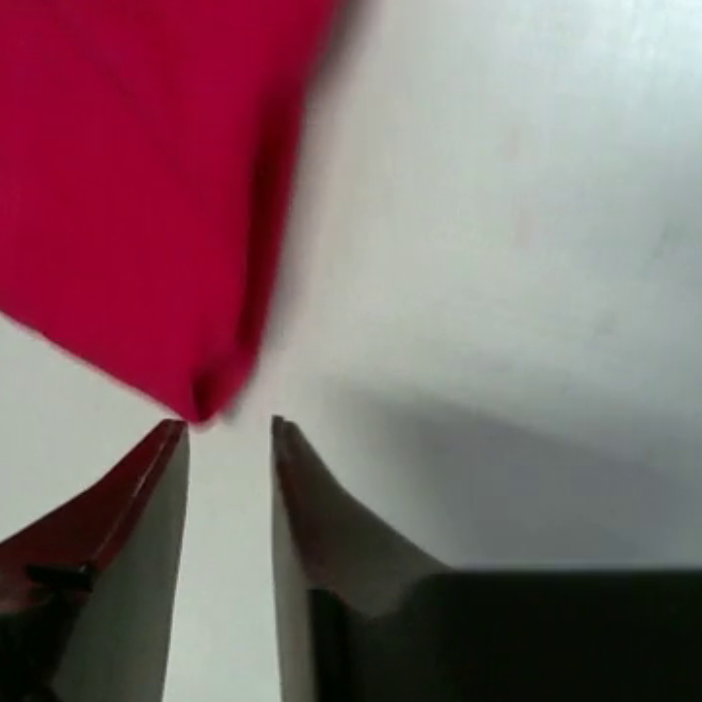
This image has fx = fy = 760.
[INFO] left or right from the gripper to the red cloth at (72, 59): Left
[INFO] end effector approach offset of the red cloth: 5.0 in
